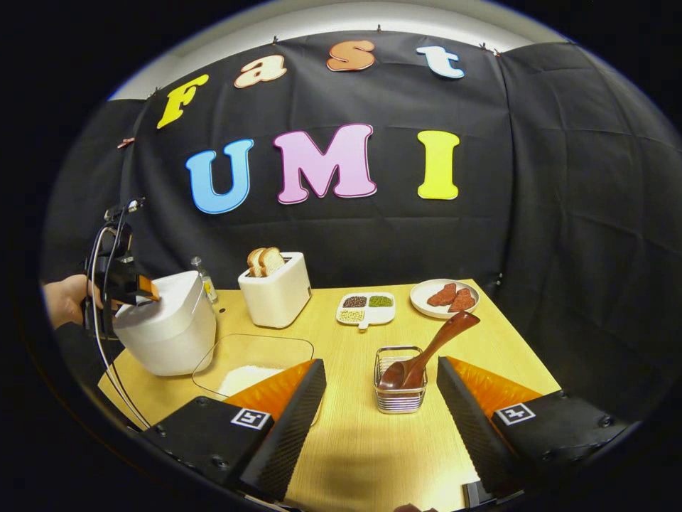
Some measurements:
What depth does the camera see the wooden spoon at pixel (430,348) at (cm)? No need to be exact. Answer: 26
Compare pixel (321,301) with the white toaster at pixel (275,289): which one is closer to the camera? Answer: white toaster at pixel (275,289)
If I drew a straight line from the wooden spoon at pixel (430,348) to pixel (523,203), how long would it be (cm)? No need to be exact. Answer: 85
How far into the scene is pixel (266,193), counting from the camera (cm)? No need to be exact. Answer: 78
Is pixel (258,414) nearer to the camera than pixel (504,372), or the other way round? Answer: pixel (258,414)
